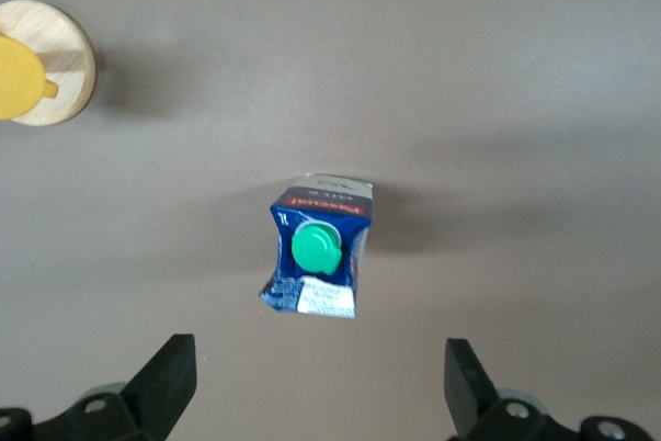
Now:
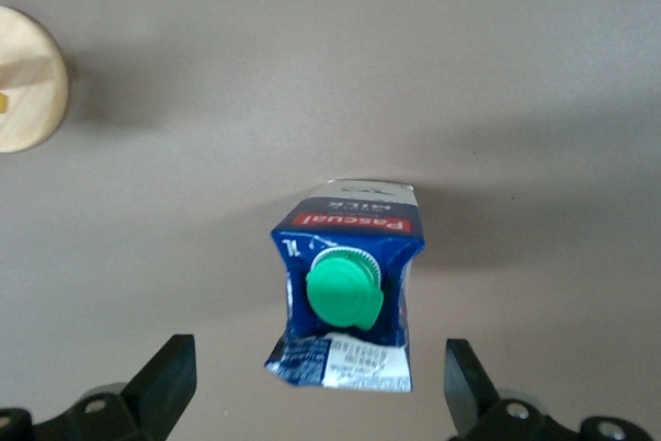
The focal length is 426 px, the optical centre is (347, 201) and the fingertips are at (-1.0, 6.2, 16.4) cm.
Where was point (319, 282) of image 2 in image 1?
[300, 242]
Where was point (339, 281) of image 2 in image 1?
[313, 242]
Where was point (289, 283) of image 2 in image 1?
[280, 241]
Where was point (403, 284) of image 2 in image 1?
[355, 250]
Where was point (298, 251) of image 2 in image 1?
[287, 221]
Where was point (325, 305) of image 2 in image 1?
[302, 257]
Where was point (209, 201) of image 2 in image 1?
[207, 181]
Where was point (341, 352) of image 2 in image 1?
[310, 290]
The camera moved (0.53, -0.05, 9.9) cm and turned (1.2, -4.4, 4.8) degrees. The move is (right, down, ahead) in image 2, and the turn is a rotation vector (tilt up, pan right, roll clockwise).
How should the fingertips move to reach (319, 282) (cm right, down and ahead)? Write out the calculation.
In image 1: (300, 242)
Lens distortion: small
With the camera's turn undone = (300, 242) rotated by (-1.2, 4.4, -4.8) degrees = (337, 253)
Disparity in y = 253 - 282 = -29 px
Pixels from centre = 253 - 201 = 52 px
Depth = (focal length * move down - pixels from centre * move ahead) / disparity = (426 * (-0.05) - 52 * 9.9) / (-29) = (-21.3 - 514.8) / (-29) = -536.1 / (-29) = 18.5 cm
Right of the camera = (x - centre x) * depth / focal length = (319 - 347) * 18.5 / 426 = -1.2 cm
Down from the camera = (y - centre y) * depth / focal length = (282 - 201) * 18.5 / 426 = 3.5 cm
From the fingertips = (right, down, depth) - fingertips = (-1.2, 3.5, 18.5) - (-1.0, 6.2, 16.4) = (-0.2, -2.7, 2.1) cm
If I closed now, would that point be between the fingertips? no
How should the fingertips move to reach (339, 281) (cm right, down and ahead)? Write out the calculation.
In image 1: (313, 242)
Lens distortion: small
With the camera's turn undone = (313, 242) rotated by (-1.2, 4.4, -4.8) degrees = (350, 252)
Disparity in y = 252 - 281 = -29 px
Pixels from centre = 252 - 201 = 51 px
Depth = (focal length * move down - pixels from centre * move ahead) / disparity = (426 * (-0.05) - 51 * 9.9) / (-29) = (-21.3 - 504.9) / (-29) = -526.2 / (-29) = 18.1 cm
Right of the camera = (x - centre x) * depth / focal length = (339 - 347) * 18.1 / 426 = -0.3 cm
Down from the camera = (y - centre y) * depth / focal length = (281 - 201) * 18.1 / 426 = 3.4 cm
From the fingertips = (right, down, depth) - fingertips = (-0.3, 3.4, 18.1) - (-1.0, 6.2, 16.4) = (0.7, -2.8, 1.7) cm
If I closed now, would that point be between the fingertips? no
